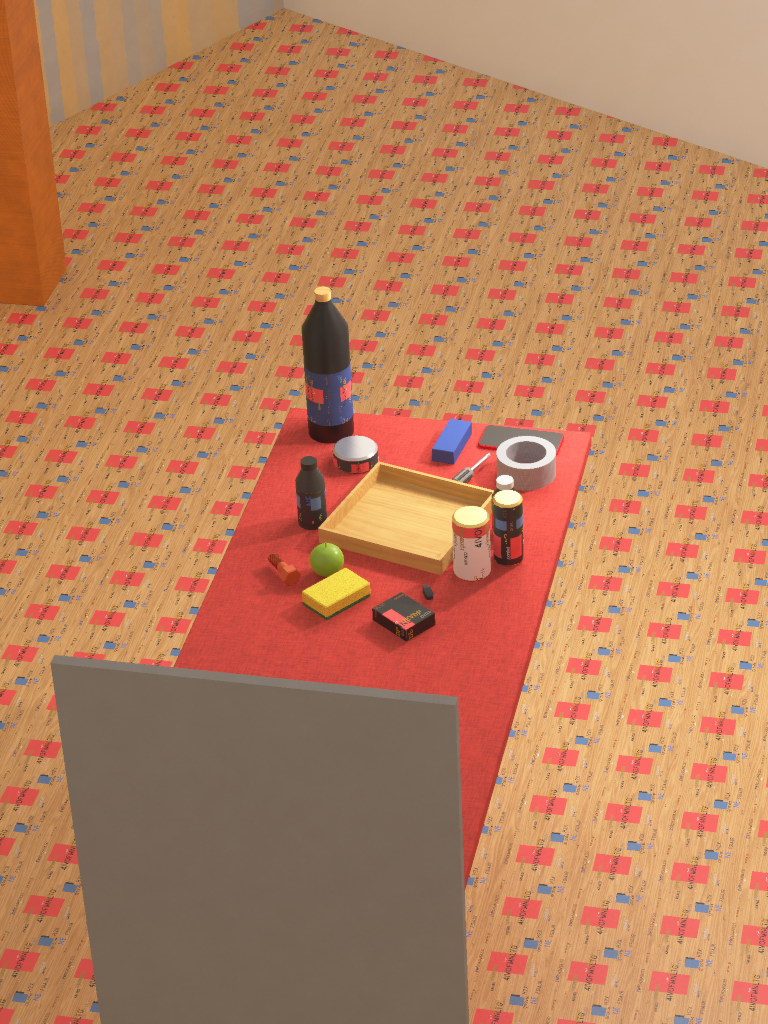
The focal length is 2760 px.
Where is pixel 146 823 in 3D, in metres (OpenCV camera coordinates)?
(-0.365, 0.478, 4.241)

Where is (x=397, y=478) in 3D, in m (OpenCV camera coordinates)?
(0.025, -0.062, 5.147)

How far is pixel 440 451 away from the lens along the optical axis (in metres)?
5.186

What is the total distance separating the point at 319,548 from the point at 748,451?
196.6 cm

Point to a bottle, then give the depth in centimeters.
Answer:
(310,495), 499.3 centimeters

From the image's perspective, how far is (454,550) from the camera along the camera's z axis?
4.868 metres

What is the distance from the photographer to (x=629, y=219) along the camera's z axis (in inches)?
296.95

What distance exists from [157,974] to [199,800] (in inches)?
15.50

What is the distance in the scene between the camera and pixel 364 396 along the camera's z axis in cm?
685.7

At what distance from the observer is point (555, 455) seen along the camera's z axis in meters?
5.119

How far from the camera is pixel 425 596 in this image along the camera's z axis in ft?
15.891

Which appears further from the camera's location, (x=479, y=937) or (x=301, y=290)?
(x=301, y=290)

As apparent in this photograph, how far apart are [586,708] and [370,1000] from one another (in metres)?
1.565

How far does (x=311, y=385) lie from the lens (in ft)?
17.094

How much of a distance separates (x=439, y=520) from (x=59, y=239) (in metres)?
2.618

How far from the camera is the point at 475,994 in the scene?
16.842 feet

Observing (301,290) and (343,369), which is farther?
(301,290)

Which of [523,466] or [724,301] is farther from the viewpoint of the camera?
[724,301]
